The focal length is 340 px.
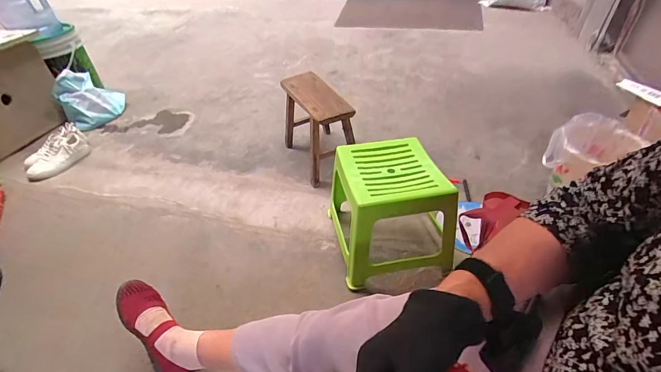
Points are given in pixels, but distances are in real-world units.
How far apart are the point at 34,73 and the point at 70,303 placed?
1.19 m

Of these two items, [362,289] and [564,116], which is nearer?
[362,289]

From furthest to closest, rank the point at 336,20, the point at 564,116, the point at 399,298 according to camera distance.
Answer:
the point at 336,20, the point at 564,116, the point at 399,298

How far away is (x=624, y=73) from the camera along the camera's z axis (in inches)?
68.15

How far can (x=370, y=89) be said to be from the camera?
5.600ft

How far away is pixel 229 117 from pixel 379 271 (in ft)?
3.50

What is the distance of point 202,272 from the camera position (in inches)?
38.03

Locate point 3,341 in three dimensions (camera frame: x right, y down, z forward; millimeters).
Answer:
(-816, 388, 837)

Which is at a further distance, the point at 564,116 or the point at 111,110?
the point at 111,110

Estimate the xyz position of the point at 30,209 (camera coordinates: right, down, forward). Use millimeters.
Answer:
(-1079, 84, 1206)

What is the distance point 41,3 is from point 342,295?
1865 millimetres

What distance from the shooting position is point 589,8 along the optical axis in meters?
1.95

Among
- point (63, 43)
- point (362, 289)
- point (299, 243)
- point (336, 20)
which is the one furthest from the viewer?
point (336, 20)

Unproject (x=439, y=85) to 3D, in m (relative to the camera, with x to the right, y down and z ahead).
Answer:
(0.514, -0.472, 1.580)

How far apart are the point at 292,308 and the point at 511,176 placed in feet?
3.05

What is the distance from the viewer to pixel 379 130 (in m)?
1.57

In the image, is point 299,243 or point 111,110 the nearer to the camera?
point 299,243

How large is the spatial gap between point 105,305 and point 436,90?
4.886 feet

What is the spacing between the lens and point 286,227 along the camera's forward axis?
1.09 m

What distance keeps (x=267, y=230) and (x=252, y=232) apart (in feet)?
0.16

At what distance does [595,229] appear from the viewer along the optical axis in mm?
333

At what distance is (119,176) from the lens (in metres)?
1.36

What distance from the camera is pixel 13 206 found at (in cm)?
120.7
